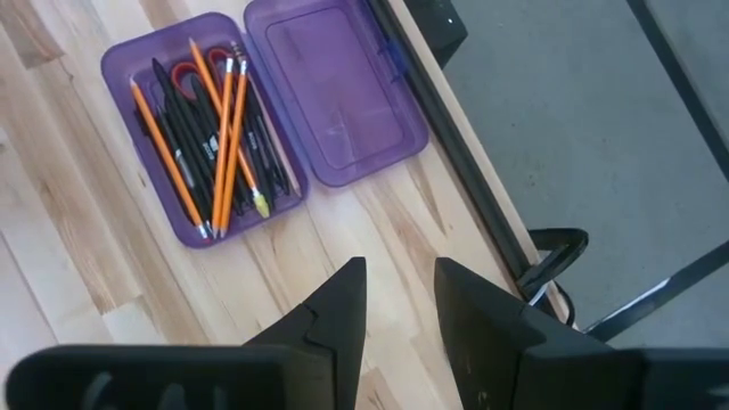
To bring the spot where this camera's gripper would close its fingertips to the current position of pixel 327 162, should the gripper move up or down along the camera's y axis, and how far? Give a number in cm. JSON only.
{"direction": "up", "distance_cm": 6.8}

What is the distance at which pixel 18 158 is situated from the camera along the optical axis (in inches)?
14.48

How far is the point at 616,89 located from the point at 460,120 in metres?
1.39

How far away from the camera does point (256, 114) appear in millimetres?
389

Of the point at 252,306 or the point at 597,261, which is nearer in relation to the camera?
the point at 252,306

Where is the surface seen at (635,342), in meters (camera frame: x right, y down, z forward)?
(0.988, 0.497, 1.356)

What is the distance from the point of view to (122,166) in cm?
38.1

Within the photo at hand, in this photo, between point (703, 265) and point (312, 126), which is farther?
point (703, 265)

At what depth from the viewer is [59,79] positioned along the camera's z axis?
38.0cm

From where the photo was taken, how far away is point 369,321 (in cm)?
40.3

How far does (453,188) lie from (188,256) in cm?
29.9

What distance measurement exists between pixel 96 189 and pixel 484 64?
4.364 feet

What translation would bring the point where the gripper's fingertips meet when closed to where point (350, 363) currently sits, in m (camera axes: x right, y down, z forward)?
(-0.014, 0.012, -0.037)

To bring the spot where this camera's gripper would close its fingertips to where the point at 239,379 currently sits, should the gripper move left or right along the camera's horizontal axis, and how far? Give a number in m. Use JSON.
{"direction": "left", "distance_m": 0.023}

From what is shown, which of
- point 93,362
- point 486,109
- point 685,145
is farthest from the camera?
point 685,145

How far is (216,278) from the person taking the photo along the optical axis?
0.39 meters

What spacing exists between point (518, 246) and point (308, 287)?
9.46 inches

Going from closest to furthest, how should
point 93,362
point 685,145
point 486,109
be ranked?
point 93,362, point 486,109, point 685,145

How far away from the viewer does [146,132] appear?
0.38m

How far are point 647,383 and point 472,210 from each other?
40.7cm

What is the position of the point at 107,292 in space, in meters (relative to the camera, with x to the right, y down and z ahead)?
(-0.261, 0.085, 0.369)

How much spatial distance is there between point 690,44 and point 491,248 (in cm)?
177.2

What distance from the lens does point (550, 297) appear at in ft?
1.36

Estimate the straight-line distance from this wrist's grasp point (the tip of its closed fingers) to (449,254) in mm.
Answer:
326

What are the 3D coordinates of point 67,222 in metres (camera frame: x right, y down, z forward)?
(-0.302, 0.015, 0.369)

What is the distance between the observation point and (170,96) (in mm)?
379
